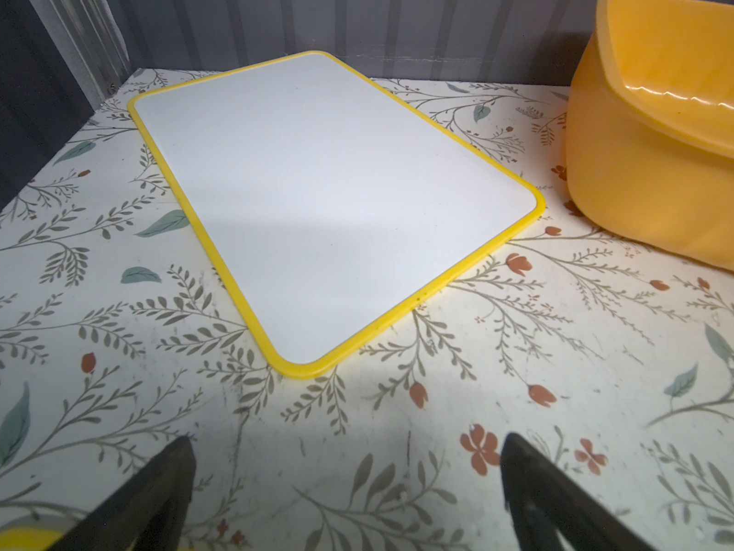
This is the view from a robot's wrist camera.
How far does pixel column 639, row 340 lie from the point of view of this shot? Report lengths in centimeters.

roughly 17.1 centimeters

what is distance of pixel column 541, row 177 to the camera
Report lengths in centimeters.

roughly 24.6 centimeters

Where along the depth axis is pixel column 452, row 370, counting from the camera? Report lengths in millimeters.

roughly 152 millimeters

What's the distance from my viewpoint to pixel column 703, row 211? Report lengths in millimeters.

roughly 173 millimeters

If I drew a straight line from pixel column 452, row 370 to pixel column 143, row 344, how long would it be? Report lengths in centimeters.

roughly 15.1 centimeters

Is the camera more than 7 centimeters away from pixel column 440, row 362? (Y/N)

Y

